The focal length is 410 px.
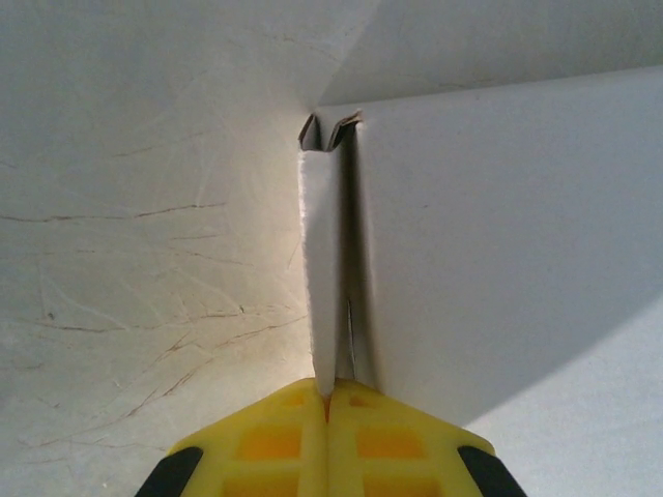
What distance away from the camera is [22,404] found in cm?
8.1

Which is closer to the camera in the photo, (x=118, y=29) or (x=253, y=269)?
(x=118, y=29)

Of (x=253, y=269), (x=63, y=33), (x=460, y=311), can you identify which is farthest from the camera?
(x=460, y=311)

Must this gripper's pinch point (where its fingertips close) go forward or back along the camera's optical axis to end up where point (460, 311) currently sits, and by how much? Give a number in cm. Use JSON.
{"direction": "forward", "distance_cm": 2.0}

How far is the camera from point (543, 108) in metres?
0.100

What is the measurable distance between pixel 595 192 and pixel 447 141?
5.0 centimetres

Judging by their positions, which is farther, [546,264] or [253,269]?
[546,264]

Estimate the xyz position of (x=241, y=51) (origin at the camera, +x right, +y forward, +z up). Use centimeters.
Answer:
(-1.5, 7.3, 3.6)

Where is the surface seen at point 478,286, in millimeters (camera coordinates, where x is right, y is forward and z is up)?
(42, 112, -10)

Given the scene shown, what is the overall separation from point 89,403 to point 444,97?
104 millimetres

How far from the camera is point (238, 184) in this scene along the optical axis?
8.2 centimetres

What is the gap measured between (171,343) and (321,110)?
0.196ft

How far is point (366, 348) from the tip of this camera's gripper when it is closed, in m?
0.021

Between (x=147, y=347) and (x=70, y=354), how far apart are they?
0.014m

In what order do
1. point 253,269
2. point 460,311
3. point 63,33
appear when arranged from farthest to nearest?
point 460,311 > point 253,269 > point 63,33

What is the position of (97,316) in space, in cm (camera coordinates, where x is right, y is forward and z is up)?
(-4.5, 8.0, -1.3)

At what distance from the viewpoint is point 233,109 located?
7.7 cm

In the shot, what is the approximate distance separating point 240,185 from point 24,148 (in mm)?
36

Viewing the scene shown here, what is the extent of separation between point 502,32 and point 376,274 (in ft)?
0.213

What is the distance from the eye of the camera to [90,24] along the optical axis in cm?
6.3

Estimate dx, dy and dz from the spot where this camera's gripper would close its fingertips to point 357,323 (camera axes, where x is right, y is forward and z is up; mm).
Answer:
(8, 14, 16)

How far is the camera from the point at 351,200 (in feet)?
0.308

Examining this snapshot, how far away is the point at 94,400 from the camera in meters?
0.087

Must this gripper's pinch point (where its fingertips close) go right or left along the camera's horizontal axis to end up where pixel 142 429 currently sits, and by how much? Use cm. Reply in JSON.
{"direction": "left", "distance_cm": 4.4}

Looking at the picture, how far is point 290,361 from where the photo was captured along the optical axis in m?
0.105

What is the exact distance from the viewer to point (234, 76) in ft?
0.244

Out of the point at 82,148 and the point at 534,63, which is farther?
the point at 534,63
